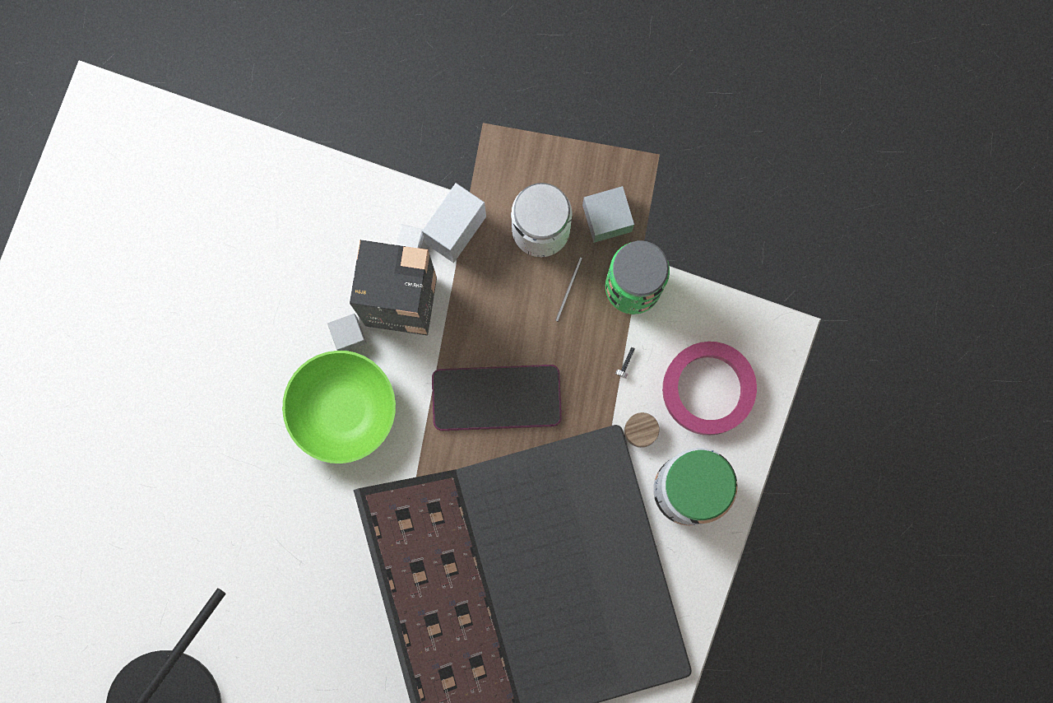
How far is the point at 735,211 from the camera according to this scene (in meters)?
2.812

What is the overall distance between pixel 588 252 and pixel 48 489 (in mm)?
694

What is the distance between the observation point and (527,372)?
6.670ft

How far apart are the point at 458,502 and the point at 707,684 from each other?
88.3cm

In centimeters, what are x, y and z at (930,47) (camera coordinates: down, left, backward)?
(-50.0, -66.5, -284.4)

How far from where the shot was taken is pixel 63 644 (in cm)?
200.5

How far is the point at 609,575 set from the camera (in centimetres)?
200.2

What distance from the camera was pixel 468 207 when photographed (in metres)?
1.975

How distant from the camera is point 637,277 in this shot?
191.3 centimetres

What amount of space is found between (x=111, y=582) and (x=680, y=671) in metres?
0.669

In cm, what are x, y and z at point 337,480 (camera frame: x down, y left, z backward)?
(15.1, 22.1, -202.7)

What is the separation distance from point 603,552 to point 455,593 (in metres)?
0.184

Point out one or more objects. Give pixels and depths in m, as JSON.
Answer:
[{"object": "jar", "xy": [695, 486], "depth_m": 1.874}]

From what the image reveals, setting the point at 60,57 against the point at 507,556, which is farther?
the point at 60,57

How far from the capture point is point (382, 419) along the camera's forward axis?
2.015m

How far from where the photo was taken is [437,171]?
281.9 cm

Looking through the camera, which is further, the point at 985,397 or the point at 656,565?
the point at 985,397
